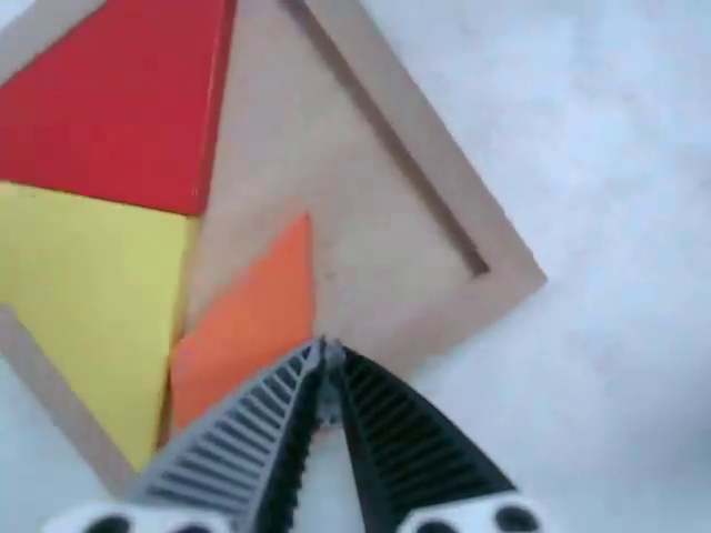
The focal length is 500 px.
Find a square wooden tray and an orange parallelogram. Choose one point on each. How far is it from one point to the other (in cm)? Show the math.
Square wooden tray: at (428, 133), depth ≈ 11.5 cm
Orange parallelogram: at (250, 327), depth ≈ 12.3 cm
Offset in the image plane ≈ 6.2 cm
Depth offset = 12.3 - 11.5 = 0.8 cm
Total distance = sqrt(offset in the image plane^2 + depth offset^2) = sqrt(6.2^2 + 0.8^2) = 6.3 cm
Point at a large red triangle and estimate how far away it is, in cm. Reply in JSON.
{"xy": [123, 100], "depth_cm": 11.2}
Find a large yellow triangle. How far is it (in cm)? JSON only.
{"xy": [90, 301], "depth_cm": 11.8}
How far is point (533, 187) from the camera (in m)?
0.121
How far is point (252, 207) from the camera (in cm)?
12.2
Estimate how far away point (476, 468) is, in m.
0.084
